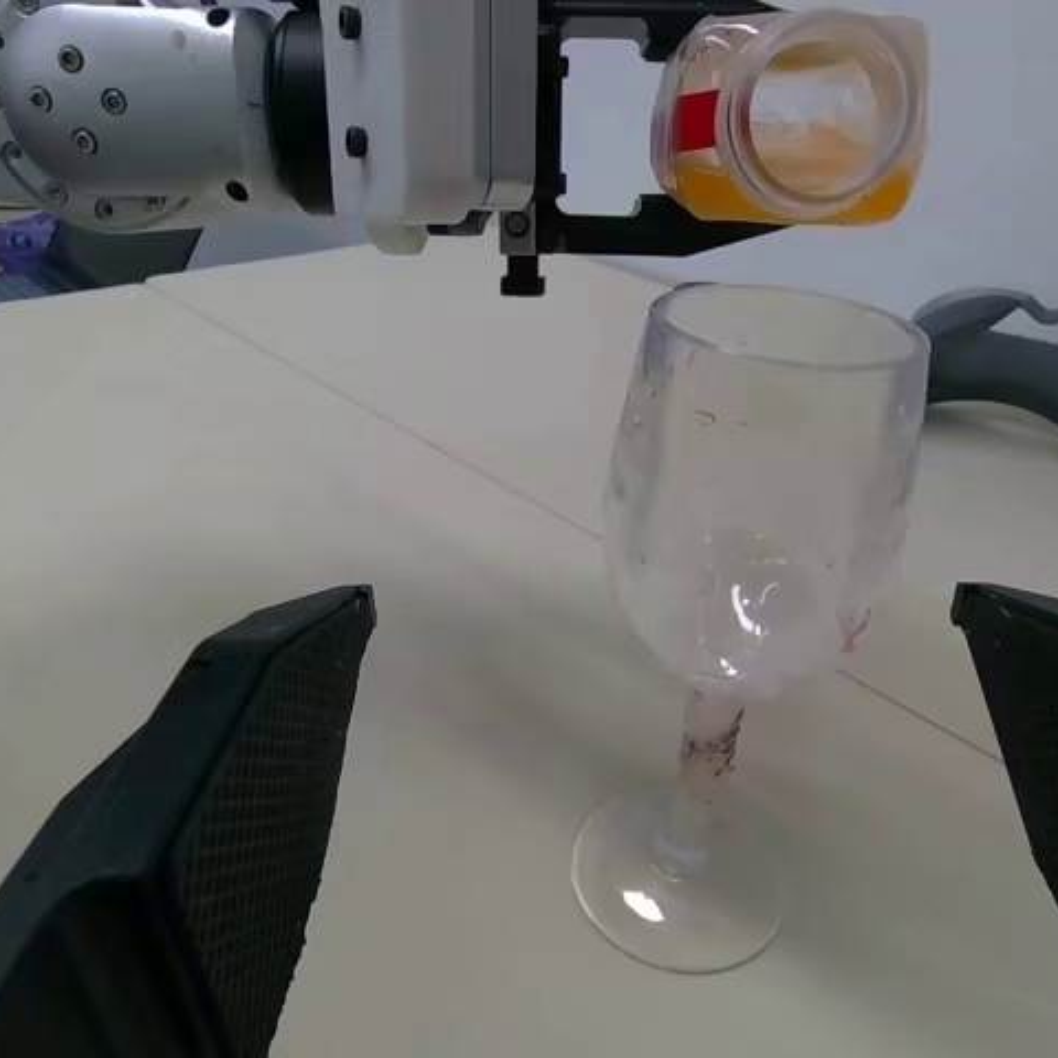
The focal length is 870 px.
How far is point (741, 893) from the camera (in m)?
0.254
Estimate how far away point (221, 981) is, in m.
0.062
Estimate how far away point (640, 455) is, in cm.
18.8
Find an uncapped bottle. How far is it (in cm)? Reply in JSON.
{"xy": [785, 124], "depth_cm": 17.8}
